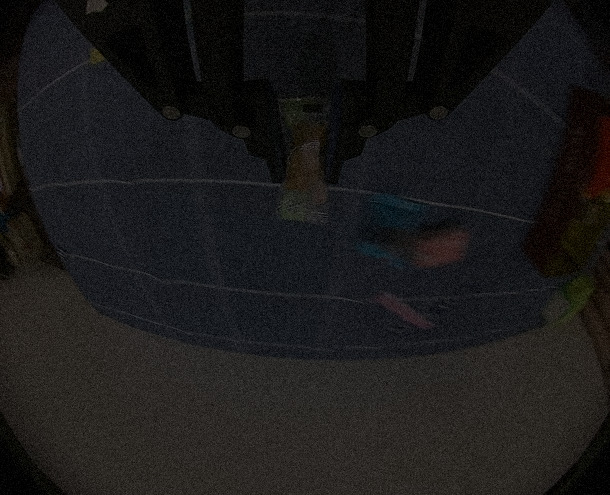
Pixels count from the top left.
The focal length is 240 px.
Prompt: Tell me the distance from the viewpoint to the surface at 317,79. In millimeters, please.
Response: 126 millimeters

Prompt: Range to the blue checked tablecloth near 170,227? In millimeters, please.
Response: 199 millimeters

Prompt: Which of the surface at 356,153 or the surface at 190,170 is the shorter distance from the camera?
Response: the surface at 356,153

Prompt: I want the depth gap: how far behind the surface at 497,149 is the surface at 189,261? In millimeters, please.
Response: 83 millimeters

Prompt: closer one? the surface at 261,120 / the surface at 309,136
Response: the surface at 261,120

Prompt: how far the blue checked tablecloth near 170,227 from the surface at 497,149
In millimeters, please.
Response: 308 millimeters

